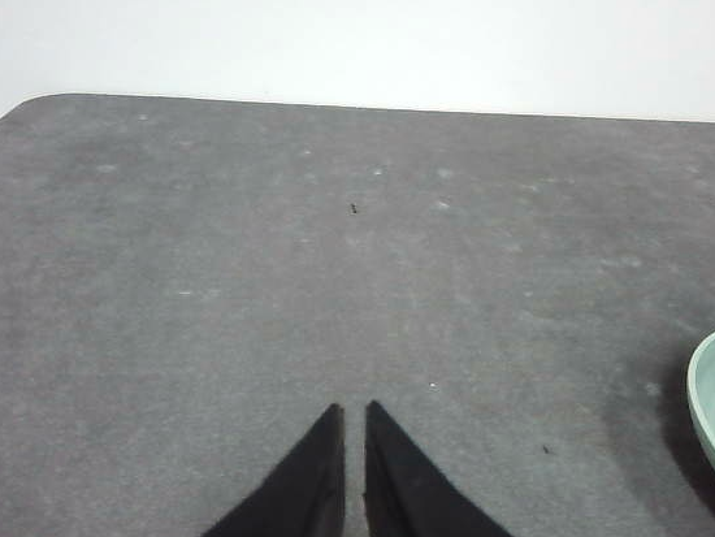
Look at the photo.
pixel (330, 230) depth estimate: 443 mm
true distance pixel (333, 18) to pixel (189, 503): 560 mm
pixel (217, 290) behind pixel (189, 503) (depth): 129 mm
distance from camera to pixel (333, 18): 656 mm
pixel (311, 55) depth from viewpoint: 675 mm
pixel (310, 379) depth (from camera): 305 mm
